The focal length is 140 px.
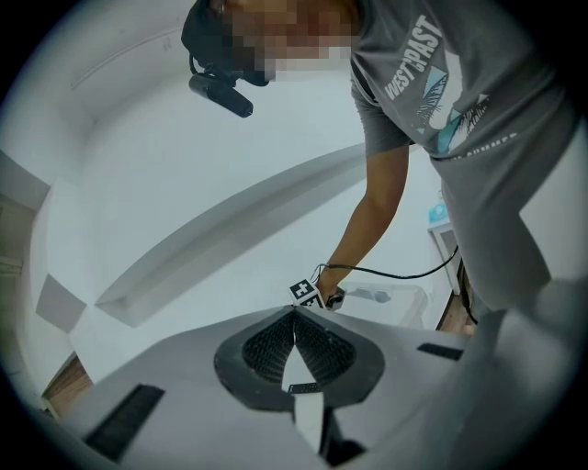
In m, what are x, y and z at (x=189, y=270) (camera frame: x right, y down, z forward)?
(-0.421, 0.137, 0.474)

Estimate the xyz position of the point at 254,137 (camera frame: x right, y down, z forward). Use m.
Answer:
(-0.161, -0.400, 0.476)

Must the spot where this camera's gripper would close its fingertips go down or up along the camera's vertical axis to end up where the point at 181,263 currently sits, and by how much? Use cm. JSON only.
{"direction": "down", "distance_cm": 5.9}

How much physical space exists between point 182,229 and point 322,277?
0.467 m

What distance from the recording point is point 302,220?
62.2 centimetres

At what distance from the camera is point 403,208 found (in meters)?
0.776

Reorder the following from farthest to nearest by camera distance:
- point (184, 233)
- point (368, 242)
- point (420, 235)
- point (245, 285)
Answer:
point (420, 235)
point (245, 285)
point (184, 233)
point (368, 242)

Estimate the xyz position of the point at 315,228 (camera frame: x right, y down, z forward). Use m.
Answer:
(0.098, -0.038, 0.629)

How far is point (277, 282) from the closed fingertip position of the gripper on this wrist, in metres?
0.467

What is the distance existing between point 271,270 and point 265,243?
0.368 feet

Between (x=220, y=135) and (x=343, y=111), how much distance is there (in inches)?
29.76

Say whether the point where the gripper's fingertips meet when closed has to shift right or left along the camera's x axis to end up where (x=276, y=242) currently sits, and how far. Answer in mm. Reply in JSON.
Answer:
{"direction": "left", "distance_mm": 84}

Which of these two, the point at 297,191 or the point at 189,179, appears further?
the point at 297,191

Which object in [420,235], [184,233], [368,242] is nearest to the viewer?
[368,242]

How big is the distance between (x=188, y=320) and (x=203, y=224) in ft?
1.335

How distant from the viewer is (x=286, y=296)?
54.7cm

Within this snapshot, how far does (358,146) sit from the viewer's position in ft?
2.141

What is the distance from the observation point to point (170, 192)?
0.366m

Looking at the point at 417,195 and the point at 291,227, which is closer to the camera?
the point at 291,227

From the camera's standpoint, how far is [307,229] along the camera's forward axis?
2.031 feet

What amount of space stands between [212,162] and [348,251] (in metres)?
0.530

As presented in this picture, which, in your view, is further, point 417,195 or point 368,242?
point 417,195

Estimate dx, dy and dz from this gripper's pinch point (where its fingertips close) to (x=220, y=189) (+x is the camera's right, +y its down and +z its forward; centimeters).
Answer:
(-24.8, -20.8, 30.2)

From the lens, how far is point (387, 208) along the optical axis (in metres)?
0.287

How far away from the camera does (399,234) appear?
715 mm

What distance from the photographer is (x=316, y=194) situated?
666mm

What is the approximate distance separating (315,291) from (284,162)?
1.503 feet
